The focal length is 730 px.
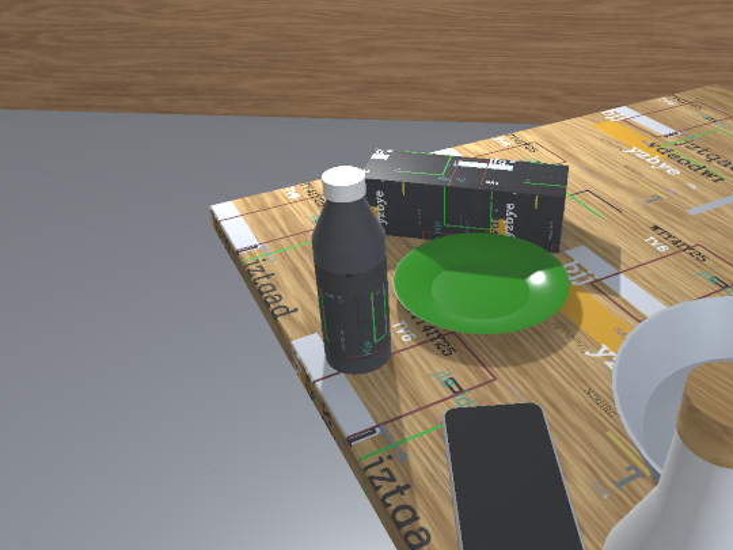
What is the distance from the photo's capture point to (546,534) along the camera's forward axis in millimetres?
436

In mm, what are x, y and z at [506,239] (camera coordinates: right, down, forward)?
(137, -34, 698)

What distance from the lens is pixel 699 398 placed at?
0.707 ft

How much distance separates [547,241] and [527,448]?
0.26 m

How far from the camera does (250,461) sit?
148.1 centimetres

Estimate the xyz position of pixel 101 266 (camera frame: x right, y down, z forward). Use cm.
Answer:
(-73.2, -2.3, 210.6)

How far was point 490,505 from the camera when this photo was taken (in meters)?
0.46

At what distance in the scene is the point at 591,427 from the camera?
0.51 m

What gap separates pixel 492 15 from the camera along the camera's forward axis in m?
2.58

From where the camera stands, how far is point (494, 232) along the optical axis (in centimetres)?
70.7

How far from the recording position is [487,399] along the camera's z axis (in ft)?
1.78

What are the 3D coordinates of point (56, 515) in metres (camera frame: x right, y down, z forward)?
(-0.566, 0.442, 1.411)

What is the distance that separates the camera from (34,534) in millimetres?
1380
